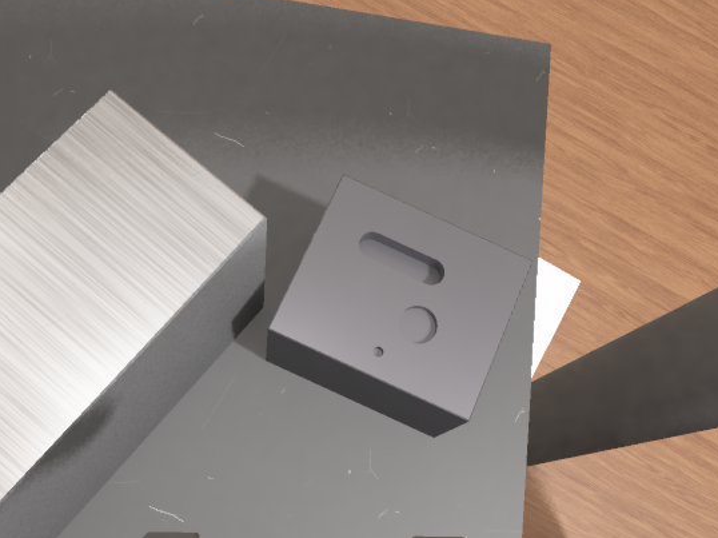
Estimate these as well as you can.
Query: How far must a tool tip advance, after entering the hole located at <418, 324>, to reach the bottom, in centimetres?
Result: approximately 0.4 centimetres
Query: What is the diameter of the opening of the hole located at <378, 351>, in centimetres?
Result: approximately 0.4 centimetres
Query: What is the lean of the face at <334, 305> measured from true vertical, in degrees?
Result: approximately 90°
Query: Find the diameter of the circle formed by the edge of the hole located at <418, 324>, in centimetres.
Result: approximately 1.6 centimetres
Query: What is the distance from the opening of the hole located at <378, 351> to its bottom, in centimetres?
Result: approximately 0.4 centimetres
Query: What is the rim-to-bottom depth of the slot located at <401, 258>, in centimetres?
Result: approximately 0.9 centimetres
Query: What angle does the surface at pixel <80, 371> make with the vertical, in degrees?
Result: approximately 90°
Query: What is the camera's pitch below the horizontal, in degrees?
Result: approximately 72°
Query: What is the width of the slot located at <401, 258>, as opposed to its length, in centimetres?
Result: approximately 1.1 centimetres
